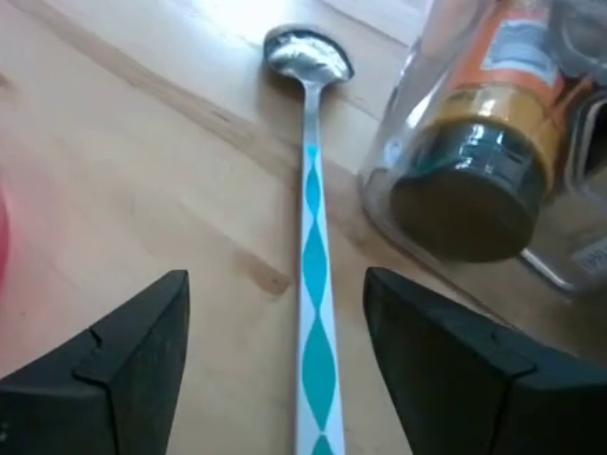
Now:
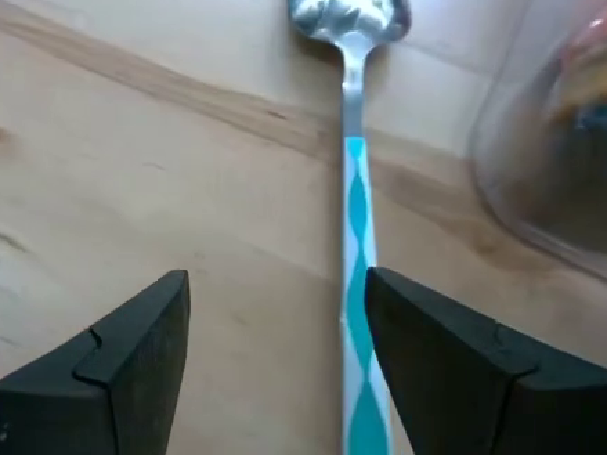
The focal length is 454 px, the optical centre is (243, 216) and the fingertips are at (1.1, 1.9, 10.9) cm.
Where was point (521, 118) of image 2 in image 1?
[399, 146]
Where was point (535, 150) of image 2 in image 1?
[402, 165]
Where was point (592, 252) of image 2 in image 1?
[438, 256]
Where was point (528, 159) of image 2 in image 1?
[400, 175]
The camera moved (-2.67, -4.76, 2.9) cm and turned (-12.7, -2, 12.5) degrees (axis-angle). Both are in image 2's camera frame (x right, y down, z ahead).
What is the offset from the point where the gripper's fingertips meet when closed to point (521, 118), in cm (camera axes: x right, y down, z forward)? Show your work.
Match in image 1: (399, 146)
Lens distortion: small
Corrected for the turn = (399, 146) rotated by (12.7, 2, -12.5) degrees = (397, -1)
Shift in x = 397 − 521 = -124 px
Pixels from centre = 397 − 243 = 154 px
Depth = (focal length × move right − pixels from centre × move ahead) / shift = (454 × (-2.67) − 154 × 2.9) / (-124) = (-1212.18 − 446.6) / (-124) = -1658.78 / (-124) = 13.4 cm
Right of the camera = (x − centre x) × depth / focal length = (521 − 243) × 13.4 / 454 = 8.2 cm
Down from the camera = (y − centre y) × depth / focal length = (118 − 216) × 13.4 / 454 = -2.9 cm
Offset = (right, down, depth) − fingertips = (8.2, -2.9, 13.4) − (1.1, 1.9, 10.9) = (7.1, -4.8, 2.5) cm
Would closing now pinch that exact spot? no
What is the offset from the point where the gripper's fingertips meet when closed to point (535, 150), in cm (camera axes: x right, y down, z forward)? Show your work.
Match in image 1: (402, 165)
Lens distortion: small
Corrected for the turn = (402, 165) rotated by (12.7, 2, -12.5) degrees = (403, 20)
Shift in x = 403 − 535 = -132 px
Pixels from centre = 403 − 243 = 160 px
Depth = (focal length × move right − pixels from centre × move ahead) / shift = (454 × (-2.67) − 160 × 2.9) / (-132) = (-1212.18 − 464) / (-132) = -1676.18 / (-132) = 12.7 cm
Right of the camera = (x − centre x) × depth / focal length = (535 − 243) × 12.7 / 454 = 8.2 cm
Down from the camera = (y − centre y) × depth / focal length = (150 − 216) × 12.7 / 454 = -1.8 cm
Offset = (right, down, depth) − fingertips = (8.2, -1.8, 12.7) − (1.1, 1.9, 10.9) = (7.1, -3.7, 1.8) cm
Would closing now pinch that exact spot? no
